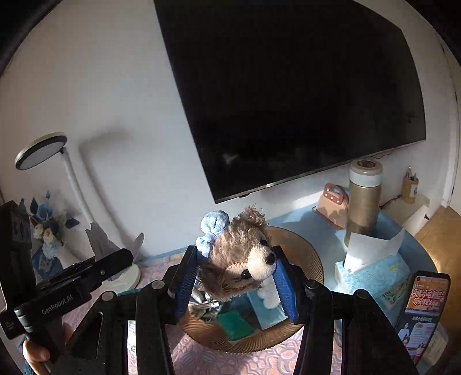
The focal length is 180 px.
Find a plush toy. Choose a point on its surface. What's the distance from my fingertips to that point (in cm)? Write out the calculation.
Where the fingertips would meet: pixel (234, 253), depth ≈ 12.9 cm
Plush toy: pixel (237, 257), depth ≈ 10.7 cm
Ahead = object depth - fingertip depth = 10.7 - 12.9 = -2.2 cm
Right of the fingertips ≈ 0.2 cm
Down from the fingertips ≈ -0.4 cm
Total distance = √(ahead² + right² + down²) = √((-2.2)² + 0.2² + (-0.4)²) = 2.2 cm
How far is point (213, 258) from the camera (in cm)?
11.0
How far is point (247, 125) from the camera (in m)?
0.314
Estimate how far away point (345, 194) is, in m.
0.385
